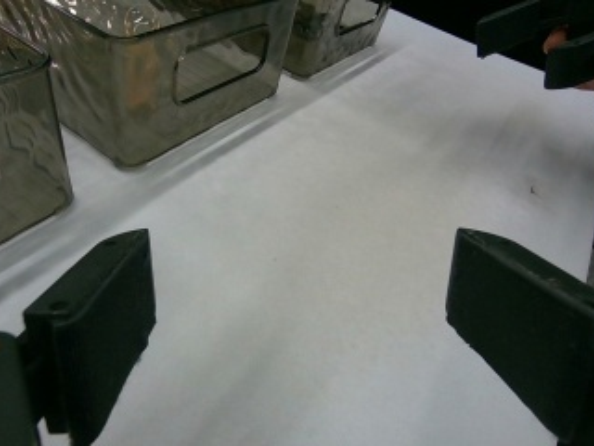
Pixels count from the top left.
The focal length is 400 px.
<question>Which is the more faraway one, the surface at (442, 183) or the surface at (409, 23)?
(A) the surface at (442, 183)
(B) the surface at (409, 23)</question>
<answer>(B) the surface at (409, 23)</answer>
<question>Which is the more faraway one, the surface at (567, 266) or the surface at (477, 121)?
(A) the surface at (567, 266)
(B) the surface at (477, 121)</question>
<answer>(B) the surface at (477, 121)</answer>
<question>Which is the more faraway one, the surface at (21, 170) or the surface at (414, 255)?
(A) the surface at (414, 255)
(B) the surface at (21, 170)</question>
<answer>(A) the surface at (414, 255)</answer>
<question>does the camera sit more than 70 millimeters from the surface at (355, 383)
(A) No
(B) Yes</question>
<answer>(B) Yes</answer>
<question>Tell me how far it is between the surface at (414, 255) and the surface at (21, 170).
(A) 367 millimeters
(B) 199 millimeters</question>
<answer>(B) 199 millimeters</answer>
